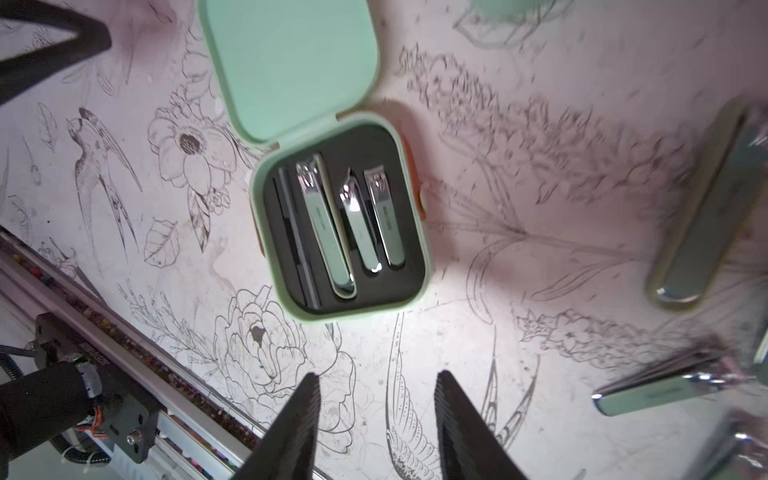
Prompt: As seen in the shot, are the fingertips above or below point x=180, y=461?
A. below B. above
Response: B

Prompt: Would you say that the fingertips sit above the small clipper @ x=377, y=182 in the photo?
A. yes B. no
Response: B

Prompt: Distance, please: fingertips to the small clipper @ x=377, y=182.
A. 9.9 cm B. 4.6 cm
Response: A

